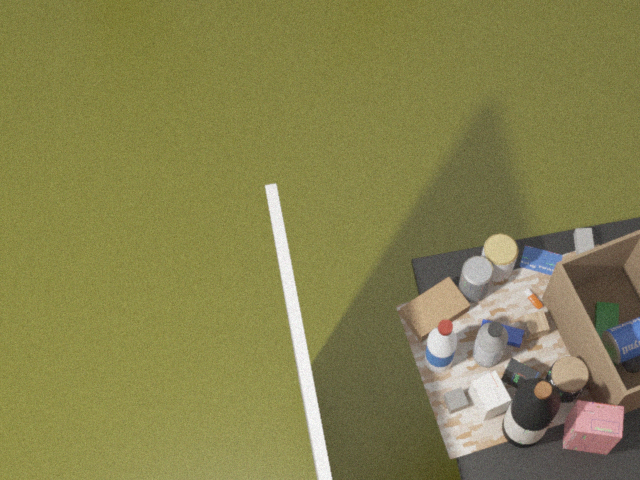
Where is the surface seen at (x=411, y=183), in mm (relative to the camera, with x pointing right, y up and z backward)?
(284, 176, -3709)

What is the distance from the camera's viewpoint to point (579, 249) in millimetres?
2638

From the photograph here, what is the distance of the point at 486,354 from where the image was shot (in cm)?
249.2

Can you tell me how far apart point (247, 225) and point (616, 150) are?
3.856ft

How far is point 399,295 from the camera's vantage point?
3.57 meters

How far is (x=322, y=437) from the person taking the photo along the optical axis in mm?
2032

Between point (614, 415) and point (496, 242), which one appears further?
point (496, 242)

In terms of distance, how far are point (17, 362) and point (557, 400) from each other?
1.83 m

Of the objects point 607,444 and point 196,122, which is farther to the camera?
point 196,122

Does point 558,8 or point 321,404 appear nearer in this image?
point 321,404

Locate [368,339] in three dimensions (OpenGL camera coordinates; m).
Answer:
(0.143, -0.294, -3.522)

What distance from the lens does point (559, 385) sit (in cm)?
246.1

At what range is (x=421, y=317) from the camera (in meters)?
2.58

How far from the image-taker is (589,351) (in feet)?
8.00

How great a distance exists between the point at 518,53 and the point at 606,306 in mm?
1483

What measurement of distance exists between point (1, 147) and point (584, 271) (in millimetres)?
2049

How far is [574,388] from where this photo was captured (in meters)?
2.46

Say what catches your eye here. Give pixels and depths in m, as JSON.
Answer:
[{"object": "block", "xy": [535, 325], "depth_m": 2.564}, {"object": "can", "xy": [501, 255], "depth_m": 2.557}]
